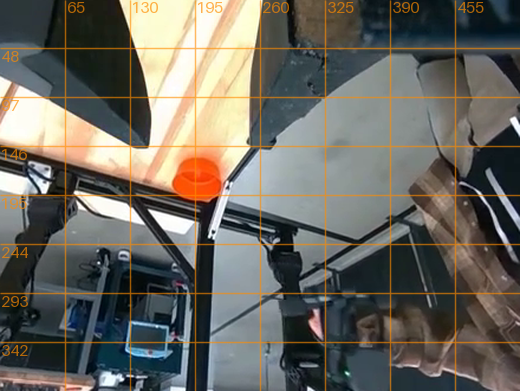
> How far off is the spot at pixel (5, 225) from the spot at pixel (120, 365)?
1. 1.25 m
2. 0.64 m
1. 1.25 m
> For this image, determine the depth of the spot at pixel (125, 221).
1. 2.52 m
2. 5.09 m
1. 2.52 m
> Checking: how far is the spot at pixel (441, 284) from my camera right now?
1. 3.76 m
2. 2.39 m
2. 2.39 m
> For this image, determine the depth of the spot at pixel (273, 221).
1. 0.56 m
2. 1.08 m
2. 1.08 m
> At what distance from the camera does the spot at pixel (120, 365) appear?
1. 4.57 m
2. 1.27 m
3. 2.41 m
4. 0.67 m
3. 2.41 m
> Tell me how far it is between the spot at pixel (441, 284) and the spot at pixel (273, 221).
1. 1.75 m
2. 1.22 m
1. 1.75 m
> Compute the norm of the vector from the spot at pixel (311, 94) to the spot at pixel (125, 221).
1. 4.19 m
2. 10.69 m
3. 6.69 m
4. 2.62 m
4. 2.62 m
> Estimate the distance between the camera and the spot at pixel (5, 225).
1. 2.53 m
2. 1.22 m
1. 2.53 m
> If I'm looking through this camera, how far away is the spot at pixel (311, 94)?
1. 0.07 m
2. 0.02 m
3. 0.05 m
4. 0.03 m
1. 0.07 m
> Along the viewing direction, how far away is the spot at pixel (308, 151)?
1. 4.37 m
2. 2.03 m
2. 2.03 m
